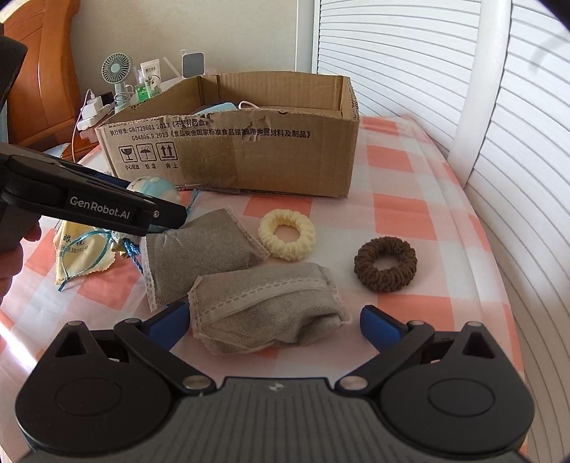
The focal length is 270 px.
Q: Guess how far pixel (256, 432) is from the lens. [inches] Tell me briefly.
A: Pixel (256, 432) appears at a camera distance of 1.7 in.
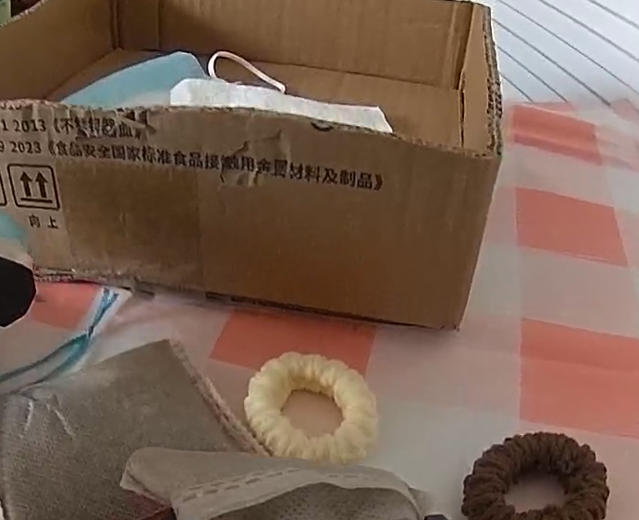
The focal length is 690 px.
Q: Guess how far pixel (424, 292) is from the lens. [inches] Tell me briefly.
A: Pixel (424, 292) appears at a camera distance of 9.8 in.
